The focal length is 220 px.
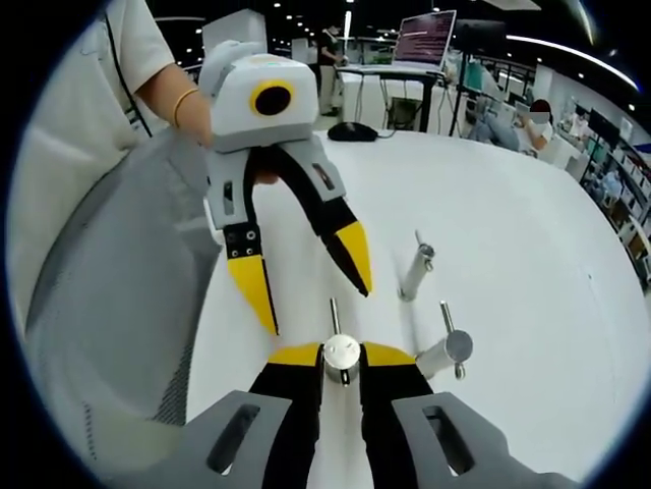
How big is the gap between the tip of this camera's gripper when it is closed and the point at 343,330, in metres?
0.045

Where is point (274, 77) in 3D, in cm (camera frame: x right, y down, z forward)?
(-3.5, -9.7, 9.0)

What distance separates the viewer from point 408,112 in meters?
1.790

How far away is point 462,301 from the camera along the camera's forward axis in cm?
18.0

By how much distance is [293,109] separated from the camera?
0.117 meters

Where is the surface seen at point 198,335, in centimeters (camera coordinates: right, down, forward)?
(-13.0, 8.2, 16.2)

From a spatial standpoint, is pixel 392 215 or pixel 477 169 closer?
pixel 392 215

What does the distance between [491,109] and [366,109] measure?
1760 millimetres

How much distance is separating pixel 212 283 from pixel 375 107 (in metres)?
1.964

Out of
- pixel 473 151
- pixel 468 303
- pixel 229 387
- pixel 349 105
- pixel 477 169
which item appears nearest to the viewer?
pixel 229 387

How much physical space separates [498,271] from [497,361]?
10.8 centimetres

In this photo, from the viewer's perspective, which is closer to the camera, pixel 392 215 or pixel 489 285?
pixel 489 285

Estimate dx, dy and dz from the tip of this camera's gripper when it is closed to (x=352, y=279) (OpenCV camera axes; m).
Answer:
(0.007, -0.042, 0.016)

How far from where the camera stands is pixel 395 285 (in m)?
0.196

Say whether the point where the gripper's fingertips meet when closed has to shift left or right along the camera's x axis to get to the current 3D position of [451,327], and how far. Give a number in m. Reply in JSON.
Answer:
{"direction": "right", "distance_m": 0.063}

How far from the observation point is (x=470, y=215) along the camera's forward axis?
261mm

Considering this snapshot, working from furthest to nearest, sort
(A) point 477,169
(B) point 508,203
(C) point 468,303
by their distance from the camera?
(A) point 477,169 → (B) point 508,203 → (C) point 468,303

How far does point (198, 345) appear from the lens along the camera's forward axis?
0.155 m

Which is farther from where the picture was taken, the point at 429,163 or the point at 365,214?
the point at 429,163

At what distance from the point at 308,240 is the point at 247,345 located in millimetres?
127

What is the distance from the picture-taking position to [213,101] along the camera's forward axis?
0.094 metres

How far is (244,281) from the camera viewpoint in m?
0.112

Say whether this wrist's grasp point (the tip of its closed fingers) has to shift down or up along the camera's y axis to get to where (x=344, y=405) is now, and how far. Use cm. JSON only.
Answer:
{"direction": "down", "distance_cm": 5.4}

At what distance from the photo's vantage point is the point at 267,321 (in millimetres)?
114

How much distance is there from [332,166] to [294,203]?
0.459ft

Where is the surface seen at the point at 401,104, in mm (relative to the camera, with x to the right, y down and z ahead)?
(637, -1414, 1702)

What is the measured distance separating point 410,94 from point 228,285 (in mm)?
2004
